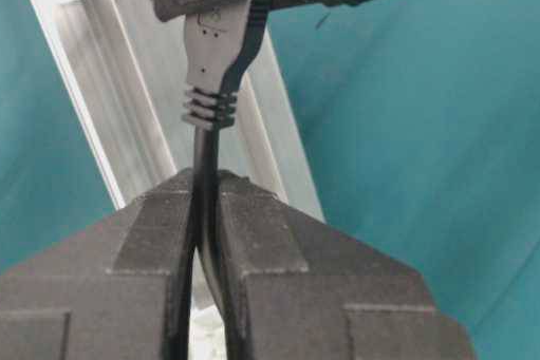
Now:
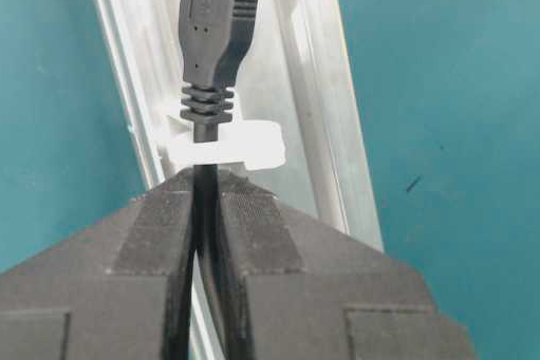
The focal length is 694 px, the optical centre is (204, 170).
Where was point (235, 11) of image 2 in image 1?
moved
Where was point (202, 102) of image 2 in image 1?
moved
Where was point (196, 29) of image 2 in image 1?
moved
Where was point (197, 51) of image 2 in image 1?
moved
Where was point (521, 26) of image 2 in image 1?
out of view
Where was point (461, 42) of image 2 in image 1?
out of view
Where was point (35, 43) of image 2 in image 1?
out of view
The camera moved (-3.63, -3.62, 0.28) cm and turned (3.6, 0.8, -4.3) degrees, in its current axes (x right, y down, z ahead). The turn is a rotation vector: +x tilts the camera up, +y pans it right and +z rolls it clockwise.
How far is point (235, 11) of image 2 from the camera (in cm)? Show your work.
Match in image 1: it moved, so can't triangulate
Depth ≈ 13.8 cm
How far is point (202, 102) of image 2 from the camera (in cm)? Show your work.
Match in image 1: it moved, so can't triangulate
Depth ≈ 15.0 cm
